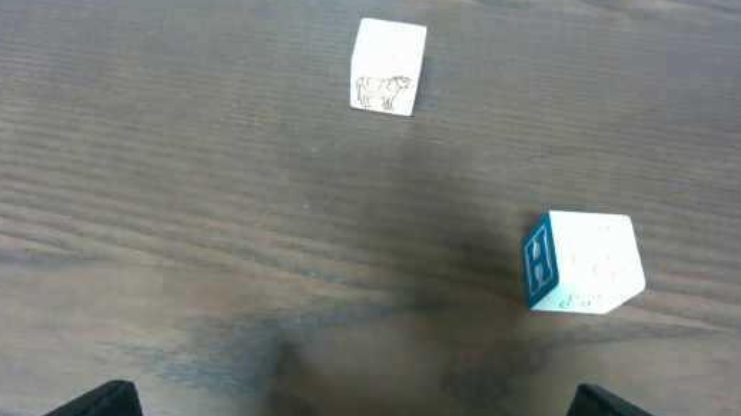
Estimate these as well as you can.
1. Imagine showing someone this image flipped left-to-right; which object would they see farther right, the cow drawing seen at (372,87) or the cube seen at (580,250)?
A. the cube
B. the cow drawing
B.
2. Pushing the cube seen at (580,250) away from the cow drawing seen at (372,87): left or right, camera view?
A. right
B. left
A.
